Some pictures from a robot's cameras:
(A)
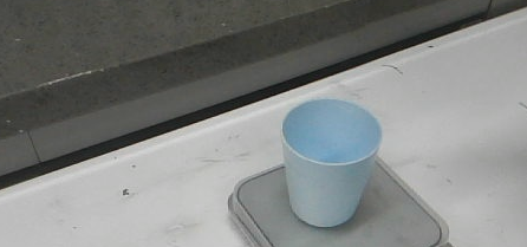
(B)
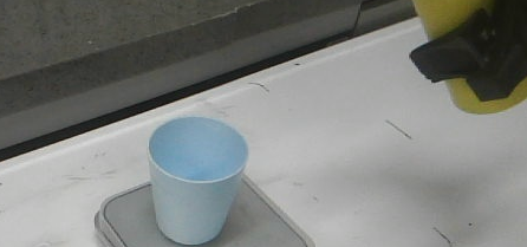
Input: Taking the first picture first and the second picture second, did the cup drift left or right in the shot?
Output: left
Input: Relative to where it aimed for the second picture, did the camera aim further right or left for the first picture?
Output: left
